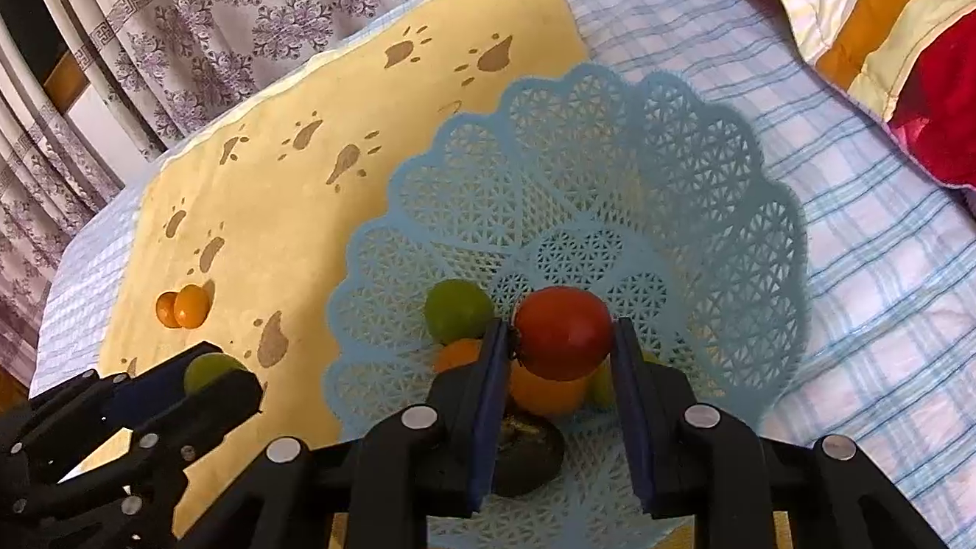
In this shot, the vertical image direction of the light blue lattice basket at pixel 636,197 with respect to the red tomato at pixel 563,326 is up.
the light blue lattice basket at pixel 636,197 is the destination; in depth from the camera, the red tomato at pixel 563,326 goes farther
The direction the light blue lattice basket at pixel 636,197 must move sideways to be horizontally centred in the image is left.
